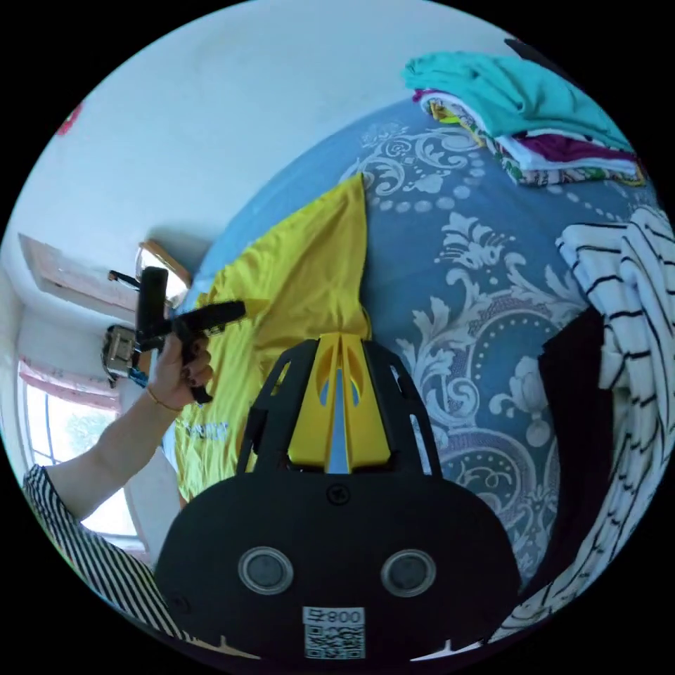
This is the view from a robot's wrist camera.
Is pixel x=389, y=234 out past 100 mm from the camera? Yes.
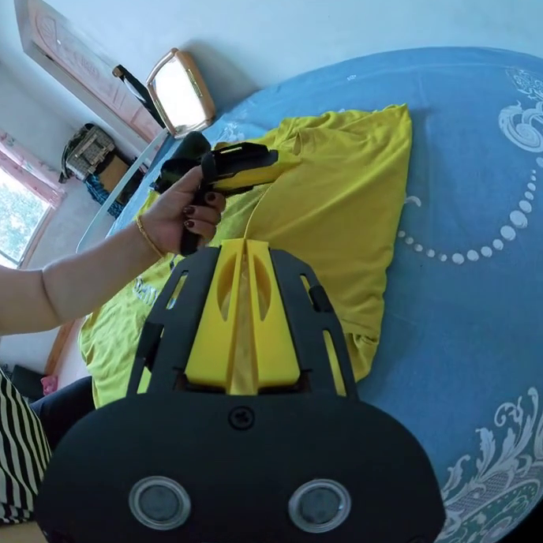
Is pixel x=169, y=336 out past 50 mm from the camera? Yes.
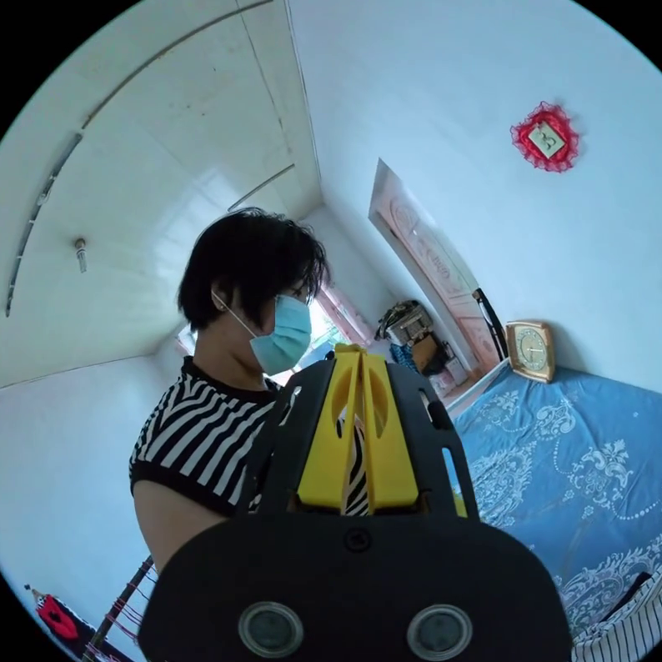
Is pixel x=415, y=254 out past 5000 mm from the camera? No.
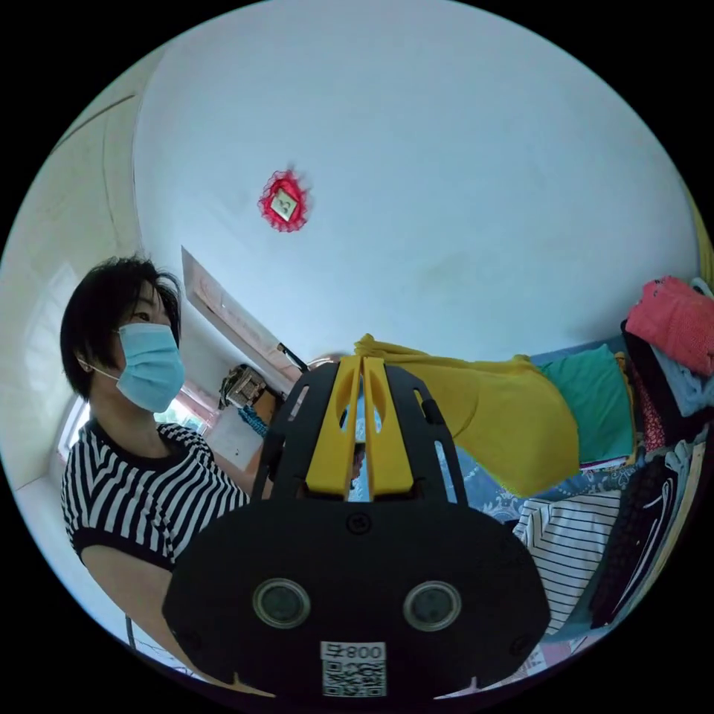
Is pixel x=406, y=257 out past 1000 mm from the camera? No.
